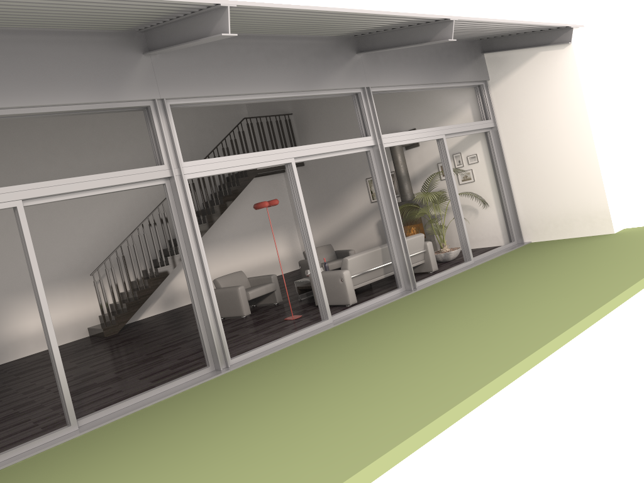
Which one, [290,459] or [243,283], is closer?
[290,459]

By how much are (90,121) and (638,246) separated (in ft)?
38.4

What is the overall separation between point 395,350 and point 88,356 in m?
5.99

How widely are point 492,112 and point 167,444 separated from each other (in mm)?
8175

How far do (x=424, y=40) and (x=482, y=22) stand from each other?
3.40ft

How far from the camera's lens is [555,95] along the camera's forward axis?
9366 mm

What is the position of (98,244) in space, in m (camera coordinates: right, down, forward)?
(-4.85, 0.54, 12.09)

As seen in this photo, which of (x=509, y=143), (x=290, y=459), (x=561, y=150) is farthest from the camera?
(x=509, y=143)

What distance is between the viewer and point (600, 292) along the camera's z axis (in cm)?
575

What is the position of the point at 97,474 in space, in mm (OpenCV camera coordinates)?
(-1634, 1850, 4049)

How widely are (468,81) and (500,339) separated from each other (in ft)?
19.9

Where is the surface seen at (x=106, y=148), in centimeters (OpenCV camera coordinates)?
(-521, -174, 1348)

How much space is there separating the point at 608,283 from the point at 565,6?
519 cm

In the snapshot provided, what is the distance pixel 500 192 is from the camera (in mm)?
10314

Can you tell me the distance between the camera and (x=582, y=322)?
16.3 feet

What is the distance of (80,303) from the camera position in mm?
11701

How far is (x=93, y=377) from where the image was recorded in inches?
293

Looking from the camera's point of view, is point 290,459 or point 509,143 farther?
point 509,143

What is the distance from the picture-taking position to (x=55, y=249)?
11.5 metres

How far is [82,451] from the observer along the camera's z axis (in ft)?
15.2

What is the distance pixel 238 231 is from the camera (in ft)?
47.0

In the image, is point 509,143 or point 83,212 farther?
point 83,212

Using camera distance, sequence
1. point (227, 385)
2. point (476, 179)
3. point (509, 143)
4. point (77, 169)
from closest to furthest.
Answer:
1. point (227, 385)
2. point (509, 143)
3. point (476, 179)
4. point (77, 169)
